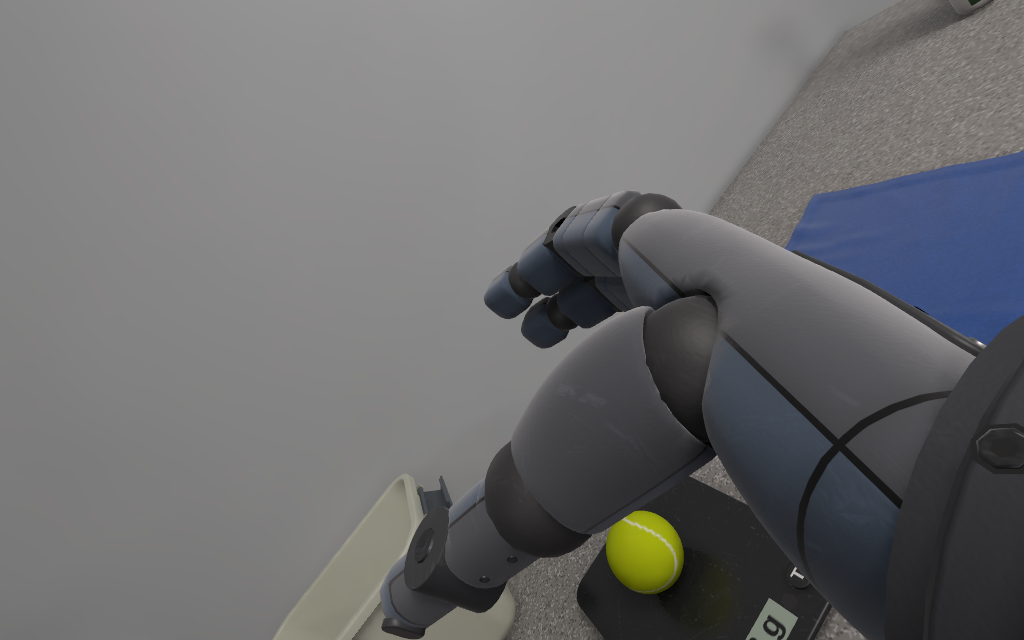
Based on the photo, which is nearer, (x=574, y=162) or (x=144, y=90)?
(x=144, y=90)

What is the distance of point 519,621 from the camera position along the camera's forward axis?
22.19 inches

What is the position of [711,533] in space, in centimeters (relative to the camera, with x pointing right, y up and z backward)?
(17.5, -18.7, -42.1)

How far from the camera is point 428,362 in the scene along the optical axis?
0.763 meters

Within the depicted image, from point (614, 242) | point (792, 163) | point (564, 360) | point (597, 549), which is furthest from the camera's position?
point (792, 163)

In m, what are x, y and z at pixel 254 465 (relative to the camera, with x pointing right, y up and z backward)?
(-0.376, -0.212, -0.700)

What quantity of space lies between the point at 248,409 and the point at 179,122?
1.327 feet

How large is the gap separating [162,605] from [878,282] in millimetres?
985

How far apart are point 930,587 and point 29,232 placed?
2.865 ft

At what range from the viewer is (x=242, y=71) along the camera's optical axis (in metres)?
0.666

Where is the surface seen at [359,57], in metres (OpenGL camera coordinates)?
(-0.225, 0.387, -0.707)

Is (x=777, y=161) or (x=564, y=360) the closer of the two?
(x=564, y=360)

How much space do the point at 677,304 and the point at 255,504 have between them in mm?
794

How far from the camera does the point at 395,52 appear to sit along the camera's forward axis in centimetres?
72.1

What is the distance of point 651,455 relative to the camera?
72 millimetres

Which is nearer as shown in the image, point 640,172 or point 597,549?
point 597,549

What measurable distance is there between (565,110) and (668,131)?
7.85 inches

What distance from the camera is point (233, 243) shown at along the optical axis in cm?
67.5

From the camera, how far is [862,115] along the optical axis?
27.70 inches

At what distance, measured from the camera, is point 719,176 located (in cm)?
89.5

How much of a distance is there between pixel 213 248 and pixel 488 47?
1.678ft

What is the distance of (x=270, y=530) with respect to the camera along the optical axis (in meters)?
0.712

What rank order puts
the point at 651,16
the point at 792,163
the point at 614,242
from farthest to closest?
1. the point at 651,16
2. the point at 792,163
3. the point at 614,242
